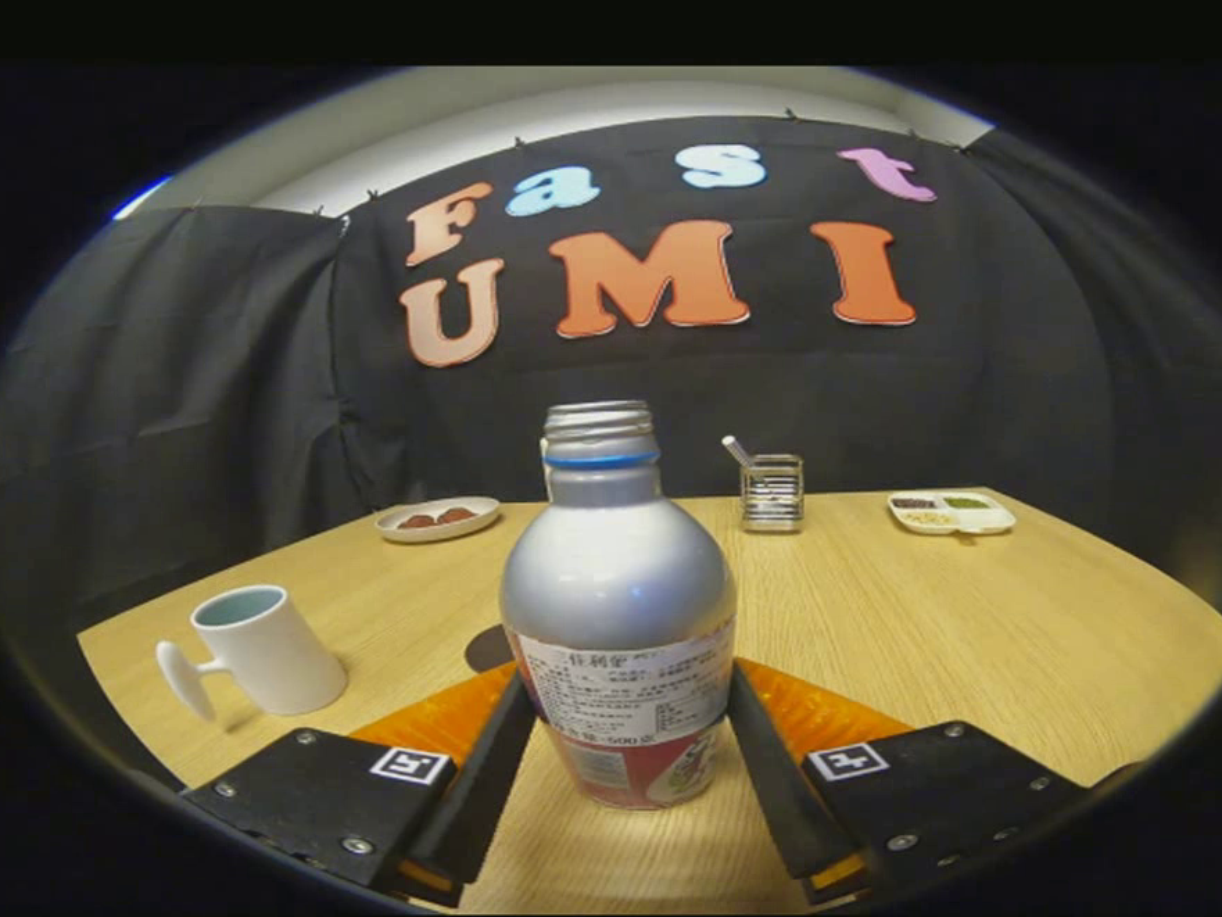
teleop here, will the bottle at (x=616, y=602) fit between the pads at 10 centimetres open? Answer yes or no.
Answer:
Yes.
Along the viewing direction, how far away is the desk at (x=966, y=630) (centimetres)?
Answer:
25
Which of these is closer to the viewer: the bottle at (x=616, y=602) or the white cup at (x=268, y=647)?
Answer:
bottle
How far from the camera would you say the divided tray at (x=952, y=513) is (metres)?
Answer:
0.49
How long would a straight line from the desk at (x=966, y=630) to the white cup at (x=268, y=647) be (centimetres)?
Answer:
47
